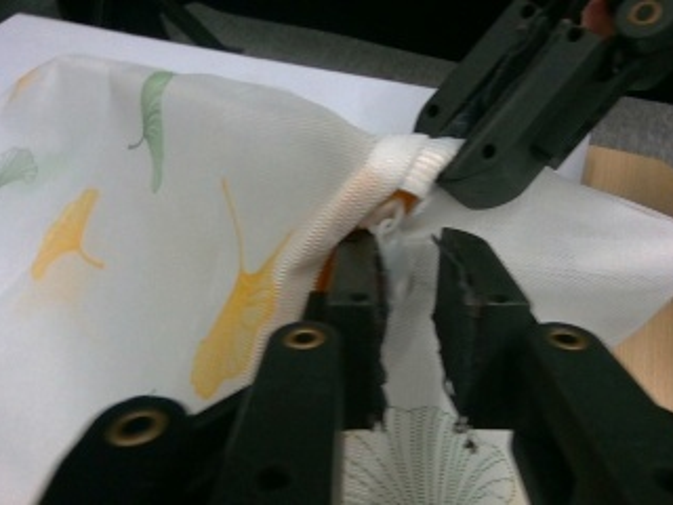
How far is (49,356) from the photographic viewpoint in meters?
0.225

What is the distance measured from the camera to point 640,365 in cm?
21.3

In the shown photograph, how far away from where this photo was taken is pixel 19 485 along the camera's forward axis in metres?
0.193

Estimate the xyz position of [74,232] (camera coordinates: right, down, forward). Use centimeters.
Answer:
(-14.8, -1.1, 26.7)

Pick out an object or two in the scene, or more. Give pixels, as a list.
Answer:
- thick zip hem (362, 211)

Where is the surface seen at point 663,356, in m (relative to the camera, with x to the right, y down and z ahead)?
(0.162, 0.052, 0.215)

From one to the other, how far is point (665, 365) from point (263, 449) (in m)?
0.235

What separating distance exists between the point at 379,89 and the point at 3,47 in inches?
12.56

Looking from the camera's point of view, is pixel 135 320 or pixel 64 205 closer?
pixel 135 320

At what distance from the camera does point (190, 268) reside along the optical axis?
244 mm

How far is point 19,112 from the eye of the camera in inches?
12.80

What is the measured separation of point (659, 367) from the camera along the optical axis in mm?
212

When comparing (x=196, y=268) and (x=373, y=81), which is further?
(x=373, y=81)

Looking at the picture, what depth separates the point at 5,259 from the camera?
0.855ft

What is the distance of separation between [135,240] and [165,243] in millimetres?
18

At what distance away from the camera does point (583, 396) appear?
0.190 feet

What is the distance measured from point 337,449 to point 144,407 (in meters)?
0.027

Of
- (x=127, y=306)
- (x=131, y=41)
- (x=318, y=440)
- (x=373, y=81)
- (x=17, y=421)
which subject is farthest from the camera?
(x=131, y=41)
